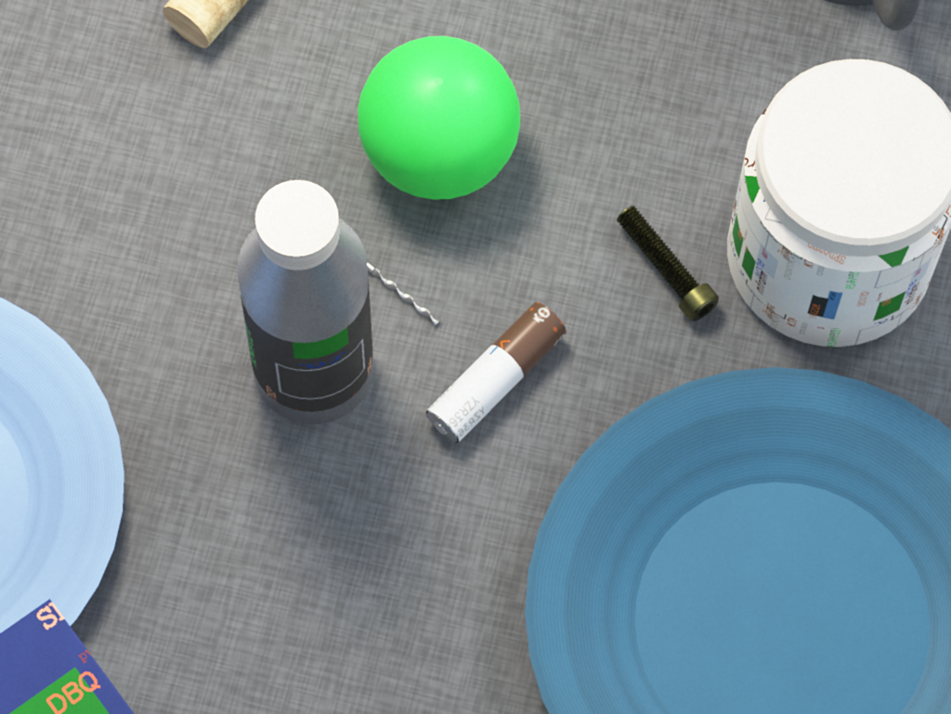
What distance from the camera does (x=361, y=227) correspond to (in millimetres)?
1268

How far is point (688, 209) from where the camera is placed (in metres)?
1.273

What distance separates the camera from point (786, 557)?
1214 mm

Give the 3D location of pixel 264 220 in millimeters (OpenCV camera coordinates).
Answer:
(-77, -49, 1104)

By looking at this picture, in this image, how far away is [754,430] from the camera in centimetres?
122.5

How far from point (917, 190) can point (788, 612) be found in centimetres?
17.6

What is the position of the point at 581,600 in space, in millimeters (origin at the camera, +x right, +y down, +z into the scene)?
(42, 95, 1198)

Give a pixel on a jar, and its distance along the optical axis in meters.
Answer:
(842, 203), 1.160 meters

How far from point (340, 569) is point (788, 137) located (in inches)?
9.70

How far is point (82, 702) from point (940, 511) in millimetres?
428

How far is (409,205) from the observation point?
50.08 inches

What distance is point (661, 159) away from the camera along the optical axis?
1281mm

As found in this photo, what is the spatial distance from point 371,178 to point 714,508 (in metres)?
0.202

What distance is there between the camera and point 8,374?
4.041 ft

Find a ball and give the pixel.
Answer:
(438, 117)

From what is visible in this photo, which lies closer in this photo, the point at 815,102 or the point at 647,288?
the point at 815,102

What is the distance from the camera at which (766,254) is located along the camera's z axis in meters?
1.195
